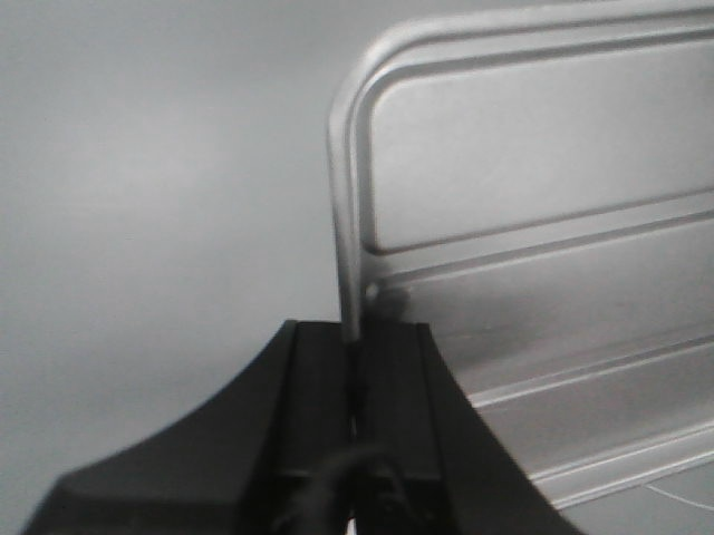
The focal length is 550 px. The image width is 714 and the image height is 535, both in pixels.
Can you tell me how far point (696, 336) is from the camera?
16.5 cm

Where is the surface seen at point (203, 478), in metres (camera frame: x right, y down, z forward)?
(-0.016, 0.027, 0.062)

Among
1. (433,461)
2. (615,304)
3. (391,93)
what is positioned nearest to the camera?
(433,461)

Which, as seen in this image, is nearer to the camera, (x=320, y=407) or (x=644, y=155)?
(x=320, y=407)

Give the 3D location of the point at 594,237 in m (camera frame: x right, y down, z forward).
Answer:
(0.062, -0.001, 0.137)

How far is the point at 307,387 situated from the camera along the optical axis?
97 mm

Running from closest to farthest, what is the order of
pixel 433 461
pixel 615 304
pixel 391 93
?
pixel 433 461 → pixel 391 93 → pixel 615 304

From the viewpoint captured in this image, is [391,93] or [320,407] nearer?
[320,407]

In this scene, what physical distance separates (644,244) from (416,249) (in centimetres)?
6.2

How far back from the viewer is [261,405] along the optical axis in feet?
0.273

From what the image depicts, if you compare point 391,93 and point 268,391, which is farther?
point 391,93

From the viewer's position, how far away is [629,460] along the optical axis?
0.553 ft

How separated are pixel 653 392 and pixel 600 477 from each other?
3.0 cm

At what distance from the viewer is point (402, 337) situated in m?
0.110

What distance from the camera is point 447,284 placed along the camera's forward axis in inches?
5.19

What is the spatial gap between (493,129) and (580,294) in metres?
0.051

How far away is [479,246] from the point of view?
130mm

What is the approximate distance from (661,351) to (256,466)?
140 millimetres

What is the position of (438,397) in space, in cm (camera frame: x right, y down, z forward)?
(1.6, 2.5, 9.1)

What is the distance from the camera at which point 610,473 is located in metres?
0.168

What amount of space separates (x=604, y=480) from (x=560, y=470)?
1.5cm

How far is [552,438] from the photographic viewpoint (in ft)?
0.524

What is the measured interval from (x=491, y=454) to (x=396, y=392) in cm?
1.9
